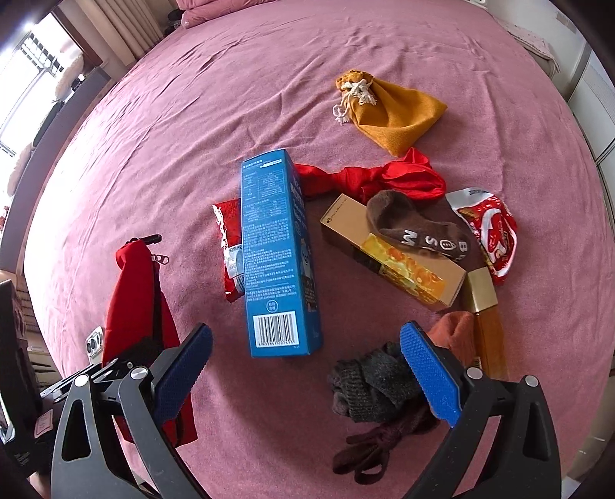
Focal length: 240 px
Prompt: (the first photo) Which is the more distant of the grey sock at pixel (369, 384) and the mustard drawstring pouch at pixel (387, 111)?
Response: The mustard drawstring pouch.

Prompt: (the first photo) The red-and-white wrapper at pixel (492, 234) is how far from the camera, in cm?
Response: 17.7 centimeters.

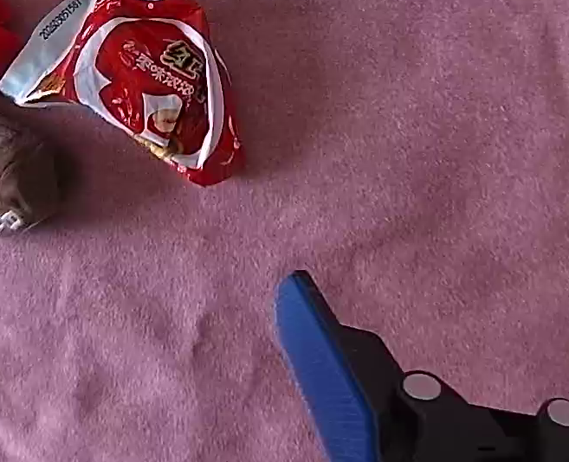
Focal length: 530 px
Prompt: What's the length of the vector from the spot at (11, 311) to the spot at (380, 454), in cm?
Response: 20.6 centimeters.

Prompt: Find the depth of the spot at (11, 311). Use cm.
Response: 22.2 centimeters.

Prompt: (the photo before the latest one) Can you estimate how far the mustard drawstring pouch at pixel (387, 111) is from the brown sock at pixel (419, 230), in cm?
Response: 17.9 centimeters.

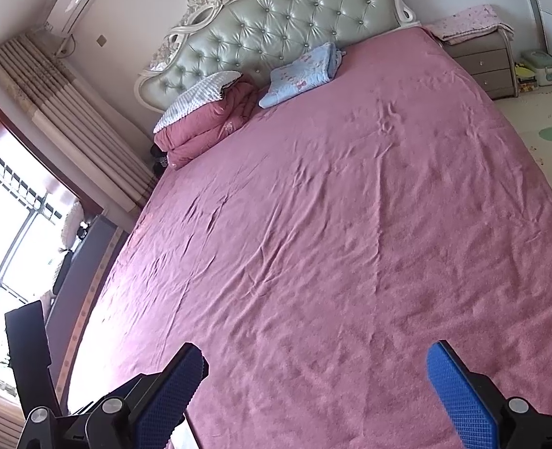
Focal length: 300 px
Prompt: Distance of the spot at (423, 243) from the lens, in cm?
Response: 49.3 centimeters.

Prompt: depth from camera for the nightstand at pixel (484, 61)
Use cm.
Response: 116.6 centimeters.

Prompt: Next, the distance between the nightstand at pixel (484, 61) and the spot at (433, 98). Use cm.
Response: 94.6 centimeters.

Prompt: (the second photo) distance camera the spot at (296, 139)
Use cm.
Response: 20.0 centimeters.

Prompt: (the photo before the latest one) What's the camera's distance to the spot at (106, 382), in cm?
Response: 21.8 centimeters.

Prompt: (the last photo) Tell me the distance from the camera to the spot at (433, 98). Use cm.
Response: 76.7 centimeters.

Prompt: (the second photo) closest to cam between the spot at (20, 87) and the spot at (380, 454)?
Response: The spot at (380, 454).

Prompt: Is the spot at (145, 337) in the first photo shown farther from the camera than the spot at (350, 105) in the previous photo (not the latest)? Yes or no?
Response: No.

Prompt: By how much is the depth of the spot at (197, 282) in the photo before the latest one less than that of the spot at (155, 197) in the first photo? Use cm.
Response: 7.7 centimeters.

